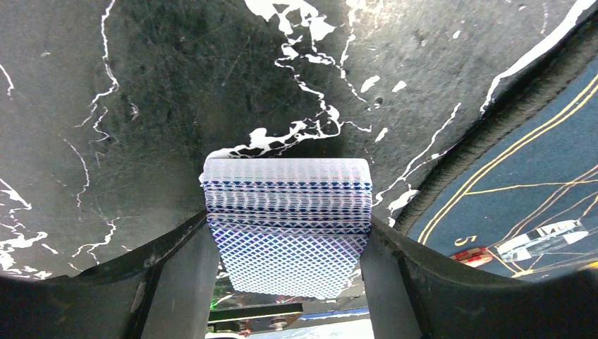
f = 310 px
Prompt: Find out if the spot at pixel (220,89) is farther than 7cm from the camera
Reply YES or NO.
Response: YES

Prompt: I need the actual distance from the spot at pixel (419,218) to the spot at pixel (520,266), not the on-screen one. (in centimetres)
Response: 23.9cm

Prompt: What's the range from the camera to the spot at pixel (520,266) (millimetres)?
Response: 331mm

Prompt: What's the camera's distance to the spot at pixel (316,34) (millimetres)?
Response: 86mm

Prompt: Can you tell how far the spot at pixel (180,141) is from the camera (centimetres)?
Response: 10.9cm

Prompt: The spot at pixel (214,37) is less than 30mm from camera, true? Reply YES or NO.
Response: NO

